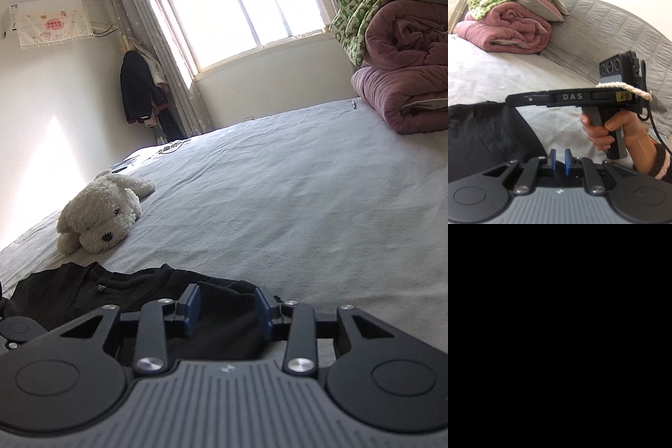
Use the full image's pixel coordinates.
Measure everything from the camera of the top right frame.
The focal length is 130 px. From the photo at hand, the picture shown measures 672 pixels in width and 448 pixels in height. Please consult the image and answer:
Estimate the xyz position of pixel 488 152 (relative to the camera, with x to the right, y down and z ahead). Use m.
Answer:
(-0.087, 0.047, 0.133)

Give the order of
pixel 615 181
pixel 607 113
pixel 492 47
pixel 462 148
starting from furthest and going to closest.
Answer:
pixel 492 47, pixel 607 113, pixel 462 148, pixel 615 181

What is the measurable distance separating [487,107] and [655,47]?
3.135 feet

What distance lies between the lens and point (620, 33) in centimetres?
67.3

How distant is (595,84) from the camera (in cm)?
72.0

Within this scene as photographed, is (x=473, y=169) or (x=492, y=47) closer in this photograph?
(x=473, y=169)

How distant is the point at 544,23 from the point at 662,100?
2.915ft

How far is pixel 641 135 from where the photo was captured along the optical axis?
0.210 m

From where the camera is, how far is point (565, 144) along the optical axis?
218 millimetres

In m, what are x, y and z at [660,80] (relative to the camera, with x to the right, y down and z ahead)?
(0.609, -0.205, 0.587)

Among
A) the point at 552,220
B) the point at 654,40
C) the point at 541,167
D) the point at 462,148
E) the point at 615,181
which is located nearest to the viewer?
the point at 552,220

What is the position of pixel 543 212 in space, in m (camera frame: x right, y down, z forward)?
(-0.007, 0.039, 0.039)

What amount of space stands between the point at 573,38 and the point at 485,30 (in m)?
0.563

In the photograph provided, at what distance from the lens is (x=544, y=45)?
833 millimetres

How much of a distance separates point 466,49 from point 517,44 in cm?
29.9

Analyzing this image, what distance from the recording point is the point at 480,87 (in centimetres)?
23.6

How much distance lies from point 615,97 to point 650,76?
2.256 feet

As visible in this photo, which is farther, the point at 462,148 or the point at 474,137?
the point at 474,137

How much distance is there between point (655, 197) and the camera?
0.125ft

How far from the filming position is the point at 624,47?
0.670 meters

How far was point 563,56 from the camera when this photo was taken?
81.8 centimetres

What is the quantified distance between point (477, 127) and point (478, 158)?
5.1 centimetres

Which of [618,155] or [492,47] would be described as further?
[492,47]
